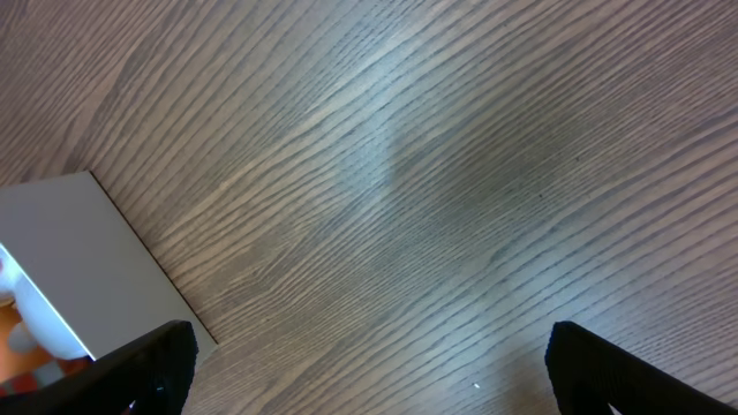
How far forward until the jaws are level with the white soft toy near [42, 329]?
0.145 m.

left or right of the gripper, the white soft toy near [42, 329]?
I'd say left.

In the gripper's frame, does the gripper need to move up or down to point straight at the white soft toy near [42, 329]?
Shift down.

